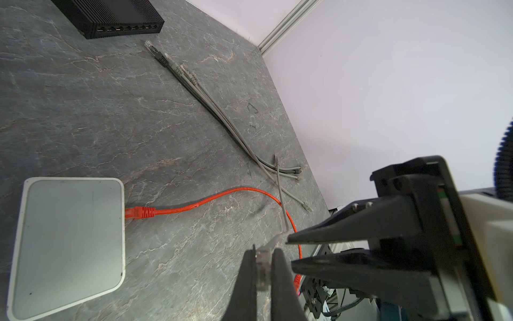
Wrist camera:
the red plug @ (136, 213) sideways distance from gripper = 14 centimeters to the left.
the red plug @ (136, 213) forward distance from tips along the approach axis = 10 centimeters.
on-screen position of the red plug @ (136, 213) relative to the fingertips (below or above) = Above.
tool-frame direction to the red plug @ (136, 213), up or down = Down.
